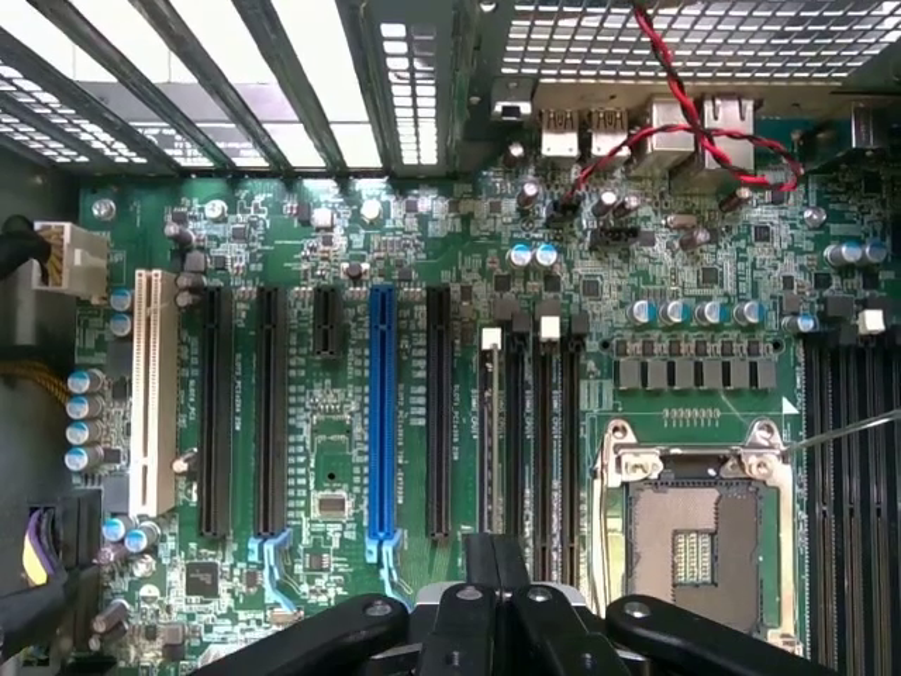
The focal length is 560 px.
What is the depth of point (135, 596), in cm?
20.2
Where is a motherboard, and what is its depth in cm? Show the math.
Pixel: (335, 379)
Endpoints: (70, 428), (804, 405)
Span in the image = √((804 − 70)² + (428 − 405)²) = 734 px
Actual span ≈ 27.2 cm
Depth = focal length × actual span / span in the image = 560 × 27.2 / 734 = 20.8 cm
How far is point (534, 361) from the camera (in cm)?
20.8
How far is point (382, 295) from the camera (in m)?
0.201
